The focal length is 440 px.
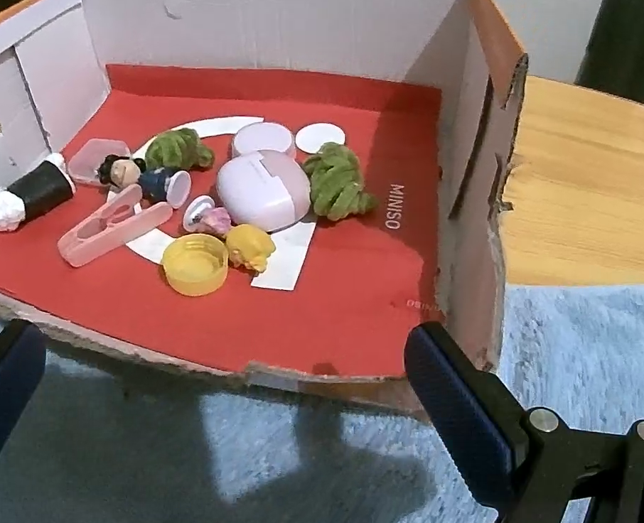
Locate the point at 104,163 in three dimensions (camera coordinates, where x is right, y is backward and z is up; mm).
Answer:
(-125, -226, 55)

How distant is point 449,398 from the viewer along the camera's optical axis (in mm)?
94

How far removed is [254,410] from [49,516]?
97 millimetres

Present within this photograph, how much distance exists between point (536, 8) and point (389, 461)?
1290 mm

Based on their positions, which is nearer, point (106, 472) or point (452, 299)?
point (106, 472)

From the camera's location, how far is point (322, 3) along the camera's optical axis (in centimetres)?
24.3

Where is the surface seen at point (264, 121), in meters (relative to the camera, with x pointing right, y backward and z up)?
(-0.038, -0.289, 0.096)

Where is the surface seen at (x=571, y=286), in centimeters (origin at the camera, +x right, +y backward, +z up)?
(13.9, -21.3, -1.8)

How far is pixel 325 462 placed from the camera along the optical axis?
157mm

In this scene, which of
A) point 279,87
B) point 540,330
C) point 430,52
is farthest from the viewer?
point 279,87

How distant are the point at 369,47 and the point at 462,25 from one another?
0.209 feet

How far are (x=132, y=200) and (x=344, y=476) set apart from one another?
18.1 cm

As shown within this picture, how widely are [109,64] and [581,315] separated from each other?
36.5 cm

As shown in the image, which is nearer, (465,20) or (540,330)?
(540,330)

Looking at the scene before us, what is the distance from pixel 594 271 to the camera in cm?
22.5

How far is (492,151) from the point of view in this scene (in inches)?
6.97

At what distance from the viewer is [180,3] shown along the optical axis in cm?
25.3

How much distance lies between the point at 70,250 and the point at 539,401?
0.234 m

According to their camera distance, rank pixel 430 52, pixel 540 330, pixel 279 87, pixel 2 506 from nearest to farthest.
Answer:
pixel 2 506 < pixel 540 330 < pixel 430 52 < pixel 279 87

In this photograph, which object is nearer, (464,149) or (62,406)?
(62,406)

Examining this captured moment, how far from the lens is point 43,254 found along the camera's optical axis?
0.664ft

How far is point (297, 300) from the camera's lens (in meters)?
0.197

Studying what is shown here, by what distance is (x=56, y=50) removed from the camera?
240 millimetres
